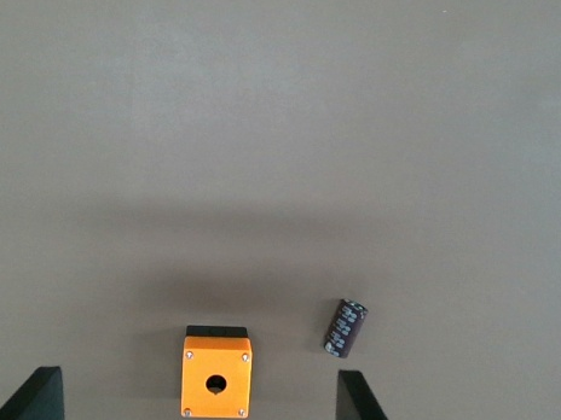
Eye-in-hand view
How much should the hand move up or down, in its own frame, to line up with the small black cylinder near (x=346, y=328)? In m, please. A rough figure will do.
down: 0.11 m
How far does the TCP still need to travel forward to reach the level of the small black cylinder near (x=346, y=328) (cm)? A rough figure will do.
about 35 cm
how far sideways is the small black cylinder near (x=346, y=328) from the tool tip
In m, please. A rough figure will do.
right: 0.14 m
